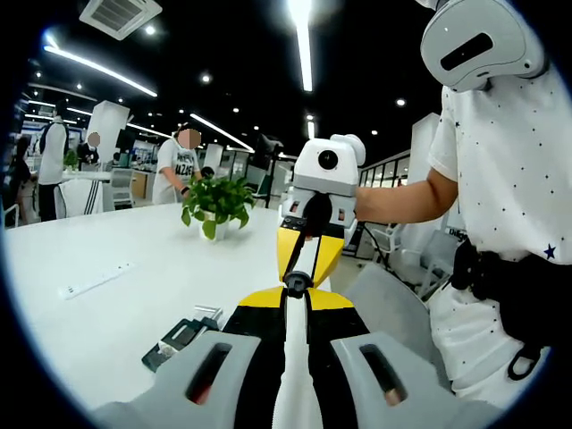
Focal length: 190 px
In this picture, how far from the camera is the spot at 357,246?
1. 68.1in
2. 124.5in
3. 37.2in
2
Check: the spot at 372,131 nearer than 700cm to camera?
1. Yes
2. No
1
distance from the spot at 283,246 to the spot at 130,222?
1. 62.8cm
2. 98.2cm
2
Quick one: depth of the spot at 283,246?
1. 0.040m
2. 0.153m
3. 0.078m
2
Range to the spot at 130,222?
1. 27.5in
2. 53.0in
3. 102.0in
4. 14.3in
1
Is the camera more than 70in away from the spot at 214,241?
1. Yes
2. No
2
